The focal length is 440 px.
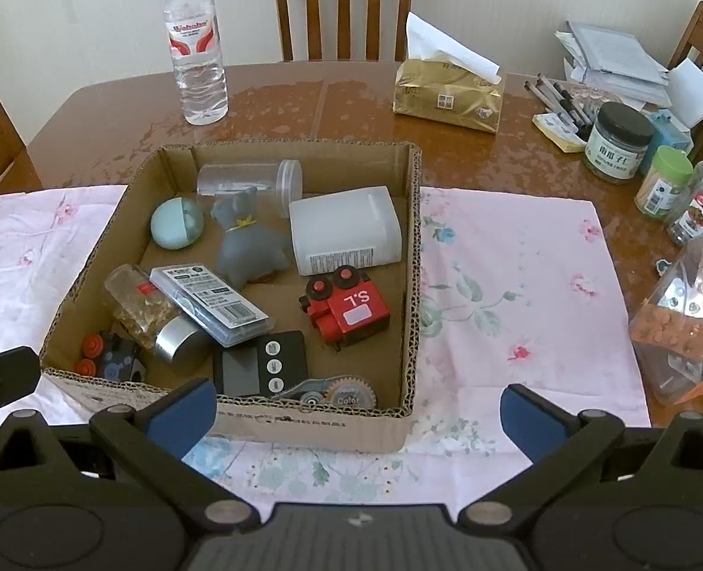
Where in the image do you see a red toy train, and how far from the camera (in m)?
[349, 307], 0.303 m

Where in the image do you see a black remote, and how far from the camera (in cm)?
[272,362], 30.4 cm

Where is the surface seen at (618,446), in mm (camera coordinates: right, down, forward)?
(55, 34, 75)

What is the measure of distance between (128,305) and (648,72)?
4.069 feet

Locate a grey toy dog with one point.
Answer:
(248,243)

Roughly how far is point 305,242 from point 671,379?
31.7 cm

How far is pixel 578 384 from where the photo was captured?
311 mm

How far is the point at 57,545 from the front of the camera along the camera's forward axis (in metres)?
0.041

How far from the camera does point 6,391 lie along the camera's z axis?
12.0 cm

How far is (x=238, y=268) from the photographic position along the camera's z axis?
1.103 feet

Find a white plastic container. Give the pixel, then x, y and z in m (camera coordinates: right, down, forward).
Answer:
[346,229], at (-0.004, -0.043, 0.335)

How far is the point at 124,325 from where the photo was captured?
11.66 inches

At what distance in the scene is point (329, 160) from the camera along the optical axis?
0.392 metres

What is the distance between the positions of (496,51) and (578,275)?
1086 millimetres

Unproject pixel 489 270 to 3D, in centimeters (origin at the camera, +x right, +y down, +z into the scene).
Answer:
(12.3, -1.4, 37.9)

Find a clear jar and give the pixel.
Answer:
[251,181]

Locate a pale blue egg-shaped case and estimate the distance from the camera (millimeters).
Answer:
(177, 223), 372 millimeters

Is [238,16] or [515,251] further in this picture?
[238,16]

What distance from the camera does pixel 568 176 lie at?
1.503 feet

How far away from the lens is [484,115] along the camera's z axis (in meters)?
0.483

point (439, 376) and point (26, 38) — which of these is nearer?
point (439, 376)

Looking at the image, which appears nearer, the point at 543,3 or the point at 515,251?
the point at 515,251

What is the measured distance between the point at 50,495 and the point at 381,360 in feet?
0.889
